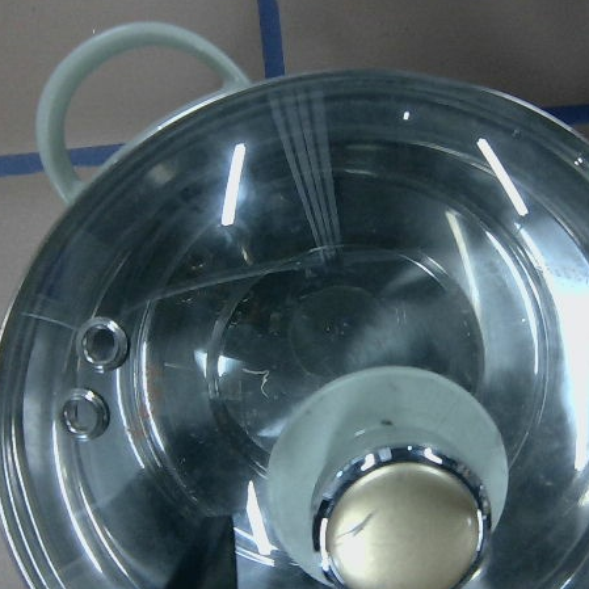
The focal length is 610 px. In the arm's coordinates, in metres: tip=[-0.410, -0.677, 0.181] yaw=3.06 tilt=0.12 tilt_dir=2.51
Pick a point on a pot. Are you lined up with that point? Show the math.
Pot: at (362, 315)
Spot straight below the gripper: (415, 528)
Gap right in the image ≈ -0.001 m
Gap up in the image ≈ 0.032 m
Image right, in the arm's axes = (cos(yaw), sin(yaw)) = (cos(3.06), sin(3.06)) = (-0.997, 0.082)
Image up, in the arm's axes = (-sin(yaw), cos(yaw)) = (-0.082, -0.997)
Move = gap right · image right + gap up · image up = -0.001 · (-0.997, 0.082) + 0.032 · (-0.082, -0.997) = (-0.002, -0.032) m
Goal = tip + move = (-0.410, -0.677) + (-0.002, -0.032) = (-0.412, -0.709) m
Distance to move = √((-0.002)² + (-0.032)²) = 0.032 m
Lined up (within 0.02 m)? 0.032 ≥ 0.02, so no
